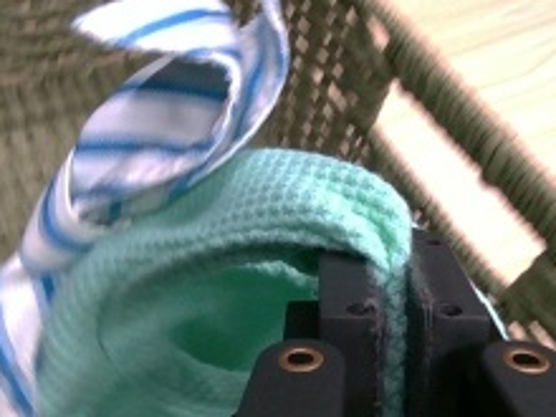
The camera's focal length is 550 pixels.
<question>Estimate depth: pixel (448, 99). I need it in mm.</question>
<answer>approximately 169 millimetres</answer>
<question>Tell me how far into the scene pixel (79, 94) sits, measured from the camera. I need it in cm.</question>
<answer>approximately 30.2 centimetres</answer>
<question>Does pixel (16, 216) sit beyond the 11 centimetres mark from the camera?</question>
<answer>yes</answer>
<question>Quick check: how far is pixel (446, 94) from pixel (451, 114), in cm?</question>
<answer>approximately 0.6 centimetres</answer>
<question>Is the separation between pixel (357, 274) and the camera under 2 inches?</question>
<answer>no</answer>
